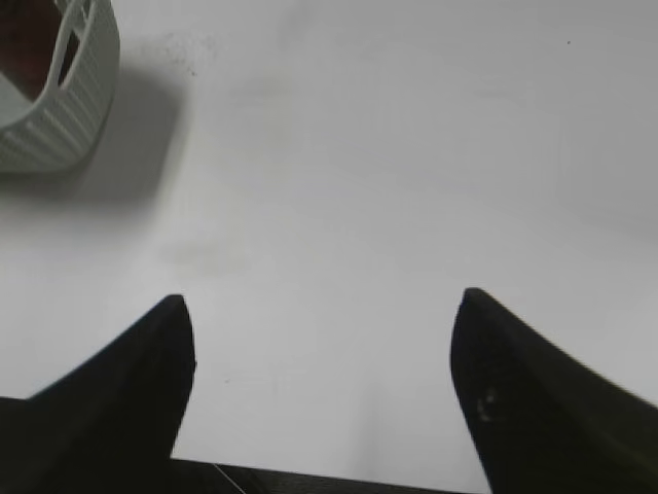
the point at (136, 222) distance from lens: 0.37 m
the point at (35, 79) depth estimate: 0.32 m
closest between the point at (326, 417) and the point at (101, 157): the point at (326, 417)
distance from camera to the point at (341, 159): 0.40 m
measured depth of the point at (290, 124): 0.40 m
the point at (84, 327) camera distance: 0.34 m
